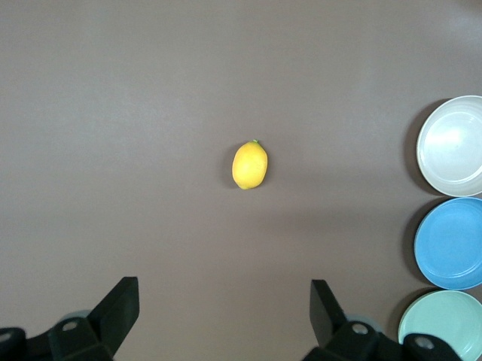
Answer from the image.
(1) Width across the yellow lemon, please.
Solution: About 2.5 in.
(2) length the yellow lemon please
Solution: 3.7 in, roughly.
